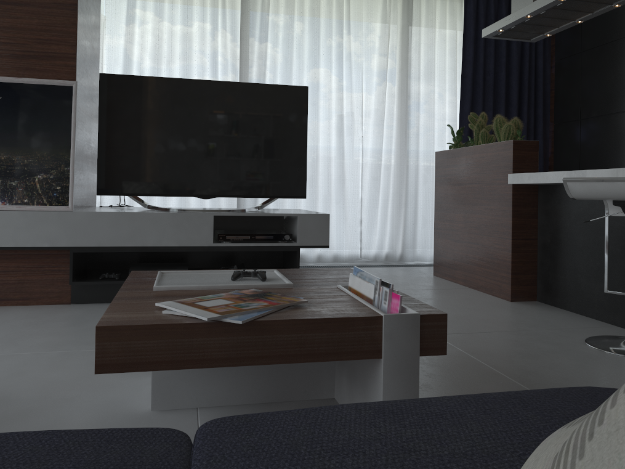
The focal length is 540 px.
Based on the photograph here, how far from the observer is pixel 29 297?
9.62ft

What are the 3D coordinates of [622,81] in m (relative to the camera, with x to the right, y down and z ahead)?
(2.50, -1.23, 4.30)

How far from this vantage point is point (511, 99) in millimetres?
5063

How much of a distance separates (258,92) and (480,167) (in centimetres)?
153

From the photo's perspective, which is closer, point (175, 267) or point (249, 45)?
point (175, 267)

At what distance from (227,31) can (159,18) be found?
0.56 meters

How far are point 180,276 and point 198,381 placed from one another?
13.9 inches

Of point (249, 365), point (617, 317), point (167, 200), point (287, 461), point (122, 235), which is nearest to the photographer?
point (287, 461)

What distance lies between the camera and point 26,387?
1.76 metres

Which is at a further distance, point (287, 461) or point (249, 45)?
point (249, 45)

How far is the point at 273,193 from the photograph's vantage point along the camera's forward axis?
334cm

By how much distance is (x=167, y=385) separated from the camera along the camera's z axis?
5.24ft

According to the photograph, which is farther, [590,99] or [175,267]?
[590,99]

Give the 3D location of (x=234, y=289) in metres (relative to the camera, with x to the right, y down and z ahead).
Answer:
(-0.23, 0.16, 1.60)

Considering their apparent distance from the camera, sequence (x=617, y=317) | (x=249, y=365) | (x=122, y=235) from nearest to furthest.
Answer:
1. (x=249, y=365)
2. (x=617, y=317)
3. (x=122, y=235)

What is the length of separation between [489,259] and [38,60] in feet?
9.47

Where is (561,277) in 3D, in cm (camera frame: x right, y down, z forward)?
(140, 24, 309)

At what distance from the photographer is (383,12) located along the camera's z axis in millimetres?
4768

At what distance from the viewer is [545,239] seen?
127 inches

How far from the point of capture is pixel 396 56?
15.9ft

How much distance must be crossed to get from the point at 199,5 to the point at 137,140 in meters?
1.93

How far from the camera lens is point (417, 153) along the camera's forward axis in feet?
16.2

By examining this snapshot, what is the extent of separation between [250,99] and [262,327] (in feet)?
7.49
